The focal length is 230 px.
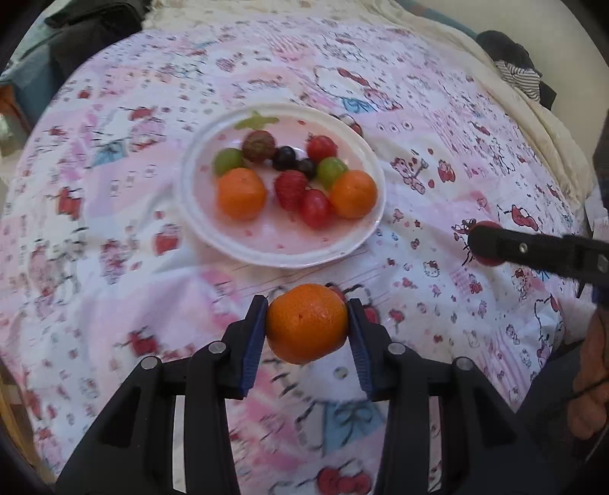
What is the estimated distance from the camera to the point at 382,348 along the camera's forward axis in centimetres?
7.9

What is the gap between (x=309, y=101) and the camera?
24.9cm

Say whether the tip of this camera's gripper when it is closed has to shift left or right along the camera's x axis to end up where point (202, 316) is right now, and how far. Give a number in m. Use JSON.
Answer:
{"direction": "left", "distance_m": 0.075}

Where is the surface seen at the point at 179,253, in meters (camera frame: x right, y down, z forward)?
(-0.099, 0.007, 0.164)

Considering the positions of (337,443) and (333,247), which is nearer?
(337,443)

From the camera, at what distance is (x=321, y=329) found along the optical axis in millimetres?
99

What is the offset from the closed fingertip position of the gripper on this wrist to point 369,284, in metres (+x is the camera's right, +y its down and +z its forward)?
(0.053, -0.002, 0.059)

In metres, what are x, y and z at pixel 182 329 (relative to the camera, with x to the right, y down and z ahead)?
(-0.090, 0.062, 0.144)

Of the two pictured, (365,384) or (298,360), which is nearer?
(365,384)

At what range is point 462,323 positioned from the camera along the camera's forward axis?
173 millimetres

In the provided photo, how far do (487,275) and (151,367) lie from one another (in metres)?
0.280

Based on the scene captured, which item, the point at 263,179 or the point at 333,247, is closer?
the point at 333,247

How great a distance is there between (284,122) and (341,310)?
8.84 inches

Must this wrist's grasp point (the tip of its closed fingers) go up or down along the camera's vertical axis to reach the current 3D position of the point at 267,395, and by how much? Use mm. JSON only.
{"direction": "down", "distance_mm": 69}

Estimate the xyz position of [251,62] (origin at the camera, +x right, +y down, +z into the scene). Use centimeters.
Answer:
(-9.3, -31.1, 30.3)

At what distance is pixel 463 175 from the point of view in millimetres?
248

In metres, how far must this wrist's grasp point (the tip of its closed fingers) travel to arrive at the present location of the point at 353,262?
0.078

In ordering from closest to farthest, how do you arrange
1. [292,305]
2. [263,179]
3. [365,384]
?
[365,384] < [292,305] < [263,179]

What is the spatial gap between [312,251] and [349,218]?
49mm

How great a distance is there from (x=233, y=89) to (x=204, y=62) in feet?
0.437

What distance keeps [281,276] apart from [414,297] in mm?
117

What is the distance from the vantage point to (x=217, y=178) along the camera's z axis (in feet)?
0.669

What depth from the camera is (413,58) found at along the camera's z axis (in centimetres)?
43.5

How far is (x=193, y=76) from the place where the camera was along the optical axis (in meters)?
0.267

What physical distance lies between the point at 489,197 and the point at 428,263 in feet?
0.536

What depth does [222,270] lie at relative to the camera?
0.566ft

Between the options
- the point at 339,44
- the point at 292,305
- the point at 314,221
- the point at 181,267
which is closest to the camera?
the point at 292,305
